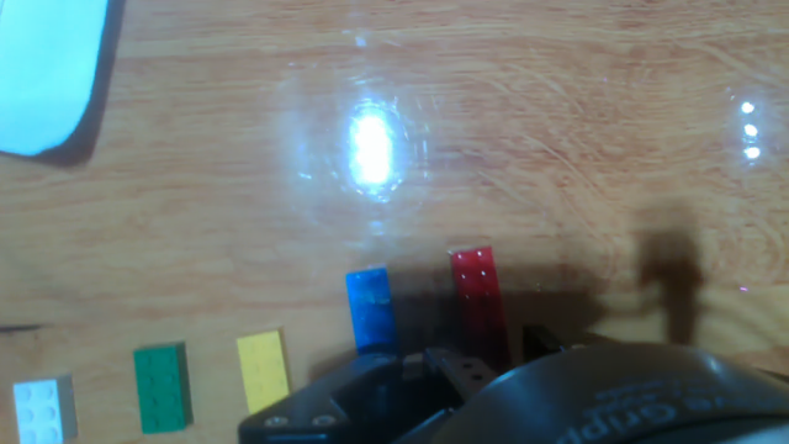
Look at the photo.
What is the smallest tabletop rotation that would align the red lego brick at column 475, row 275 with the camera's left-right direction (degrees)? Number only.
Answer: 79
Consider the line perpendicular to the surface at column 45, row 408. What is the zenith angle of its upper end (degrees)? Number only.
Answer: 1
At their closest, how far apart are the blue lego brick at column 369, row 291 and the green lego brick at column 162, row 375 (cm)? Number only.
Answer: 6.5
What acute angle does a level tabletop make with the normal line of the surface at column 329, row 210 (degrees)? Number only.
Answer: 90
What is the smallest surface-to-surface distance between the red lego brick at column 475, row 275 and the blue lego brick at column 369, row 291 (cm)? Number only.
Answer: 2.6
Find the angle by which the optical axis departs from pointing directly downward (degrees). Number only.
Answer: 1
